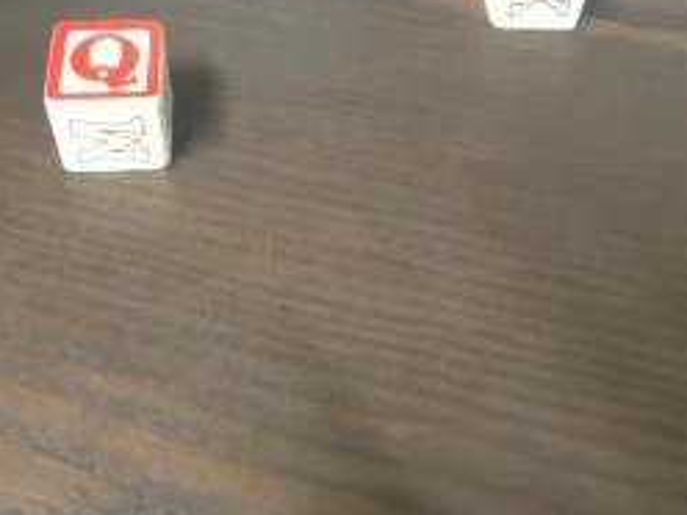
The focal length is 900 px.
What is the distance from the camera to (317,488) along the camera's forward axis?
0.21 metres

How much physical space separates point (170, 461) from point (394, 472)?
0.173 ft

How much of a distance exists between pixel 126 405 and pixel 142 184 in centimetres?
6.7

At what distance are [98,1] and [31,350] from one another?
127 mm

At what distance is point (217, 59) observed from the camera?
0.28 meters

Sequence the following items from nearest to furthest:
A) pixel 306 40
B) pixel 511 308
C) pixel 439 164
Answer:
1. pixel 511 308
2. pixel 439 164
3. pixel 306 40

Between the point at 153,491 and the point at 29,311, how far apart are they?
2.30 inches

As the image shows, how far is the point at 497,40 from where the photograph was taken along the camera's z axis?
29.7 cm

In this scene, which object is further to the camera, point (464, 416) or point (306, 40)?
point (306, 40)

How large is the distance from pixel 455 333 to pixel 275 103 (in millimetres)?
92

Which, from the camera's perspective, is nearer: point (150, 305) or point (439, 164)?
point (150, 305)

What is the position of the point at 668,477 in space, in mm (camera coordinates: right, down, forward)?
(79, 53, 219)

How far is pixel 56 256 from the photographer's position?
0.794 feet

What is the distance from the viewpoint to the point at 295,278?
0.24 meters

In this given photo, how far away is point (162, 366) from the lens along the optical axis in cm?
22.7

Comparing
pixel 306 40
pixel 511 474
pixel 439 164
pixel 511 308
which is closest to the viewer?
pixel 511 474

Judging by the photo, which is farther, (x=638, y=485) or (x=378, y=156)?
(x=378, y=156)

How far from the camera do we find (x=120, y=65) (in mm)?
239

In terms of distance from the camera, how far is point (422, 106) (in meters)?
0.28

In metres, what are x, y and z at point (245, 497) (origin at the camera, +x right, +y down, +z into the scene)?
(-0.022, 0.054, 0.211)

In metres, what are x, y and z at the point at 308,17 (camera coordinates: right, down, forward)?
(-0.011, -0.080, 0.297)

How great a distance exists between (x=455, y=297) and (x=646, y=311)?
0.05 m

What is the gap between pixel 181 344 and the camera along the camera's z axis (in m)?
0.23
